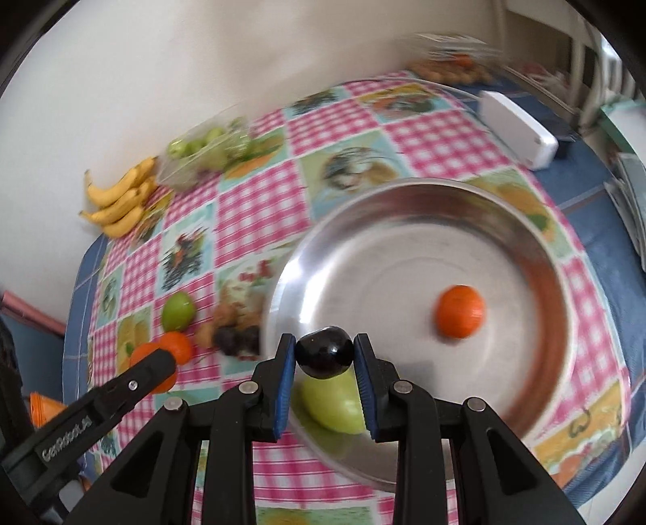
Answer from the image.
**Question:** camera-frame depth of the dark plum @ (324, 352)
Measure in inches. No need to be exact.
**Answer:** 4 inches

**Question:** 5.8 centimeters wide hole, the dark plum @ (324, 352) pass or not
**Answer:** Yes

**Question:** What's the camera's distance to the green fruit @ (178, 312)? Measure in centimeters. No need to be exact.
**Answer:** 23 centimeters

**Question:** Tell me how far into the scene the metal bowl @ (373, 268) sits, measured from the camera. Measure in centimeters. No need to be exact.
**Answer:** 21 centimeters

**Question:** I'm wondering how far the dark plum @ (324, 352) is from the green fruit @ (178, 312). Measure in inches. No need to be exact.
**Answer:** 8 inches

